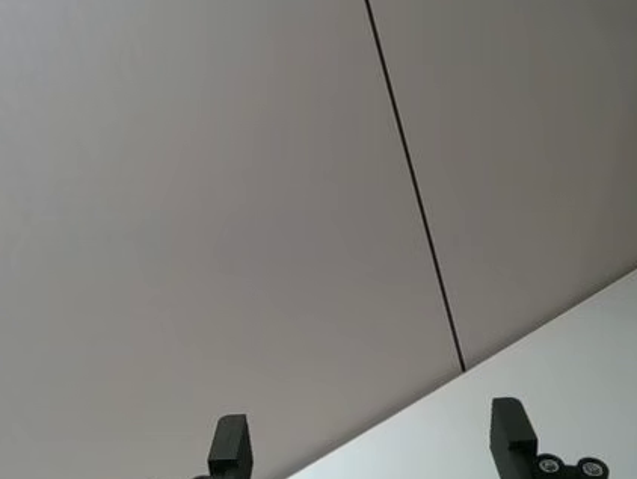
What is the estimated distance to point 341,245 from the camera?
1.716 ft

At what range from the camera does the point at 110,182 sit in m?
0.44

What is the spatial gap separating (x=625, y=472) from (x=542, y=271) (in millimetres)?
245

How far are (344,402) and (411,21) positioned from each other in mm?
347

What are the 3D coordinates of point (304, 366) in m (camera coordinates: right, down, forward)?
(-0.012, 0.111, 0.527)

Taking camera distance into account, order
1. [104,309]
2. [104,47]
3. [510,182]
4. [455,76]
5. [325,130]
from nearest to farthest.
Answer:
[104,47]
[104,309]
[325,130]
[455,76]
[510,182]

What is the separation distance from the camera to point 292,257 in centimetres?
50.6

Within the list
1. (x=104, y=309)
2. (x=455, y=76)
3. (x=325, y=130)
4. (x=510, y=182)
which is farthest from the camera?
(x=510, y=182)

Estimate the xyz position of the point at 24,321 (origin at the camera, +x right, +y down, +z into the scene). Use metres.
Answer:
(-0.208, 0.058, 0.429)

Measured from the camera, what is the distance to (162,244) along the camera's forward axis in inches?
18.09

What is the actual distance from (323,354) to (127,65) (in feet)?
0.94

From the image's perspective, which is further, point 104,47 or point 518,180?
point 518,180

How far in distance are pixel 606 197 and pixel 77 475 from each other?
1.903 ft

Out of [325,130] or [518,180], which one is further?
[518,180]

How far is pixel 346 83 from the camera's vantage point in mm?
501

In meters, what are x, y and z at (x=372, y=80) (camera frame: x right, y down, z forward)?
(0.046, -0.137, 0.510)

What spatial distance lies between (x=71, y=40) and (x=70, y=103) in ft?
0.14

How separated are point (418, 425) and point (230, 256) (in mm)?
230

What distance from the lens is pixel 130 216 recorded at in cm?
44.7

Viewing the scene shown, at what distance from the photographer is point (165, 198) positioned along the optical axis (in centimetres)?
45.5

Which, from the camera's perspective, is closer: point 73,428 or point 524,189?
point 73,428

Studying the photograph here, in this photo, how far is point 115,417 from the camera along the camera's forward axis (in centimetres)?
46.6

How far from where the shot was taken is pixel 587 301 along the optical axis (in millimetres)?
638
